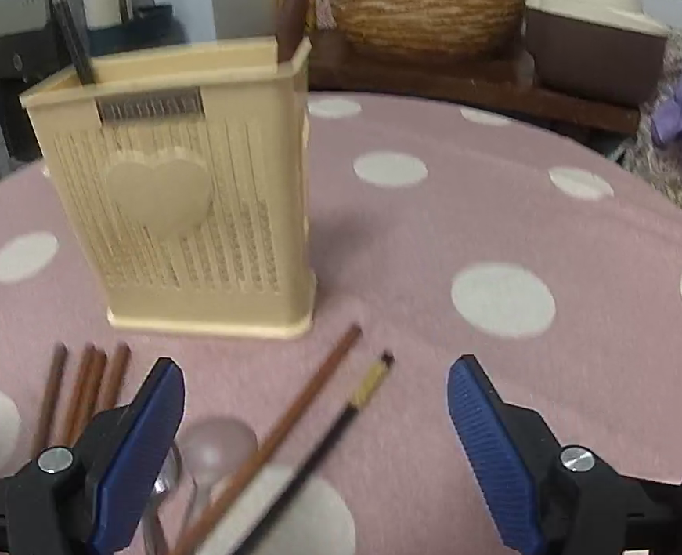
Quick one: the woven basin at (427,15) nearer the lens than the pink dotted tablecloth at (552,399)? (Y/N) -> N
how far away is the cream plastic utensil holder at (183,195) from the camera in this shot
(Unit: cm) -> 22.2 cm
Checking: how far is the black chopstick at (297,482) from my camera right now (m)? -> 0.206 m
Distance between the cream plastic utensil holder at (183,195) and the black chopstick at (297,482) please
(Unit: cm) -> 14.6 cm
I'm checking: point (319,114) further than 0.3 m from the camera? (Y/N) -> Y
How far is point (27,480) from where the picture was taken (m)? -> 0.064 m
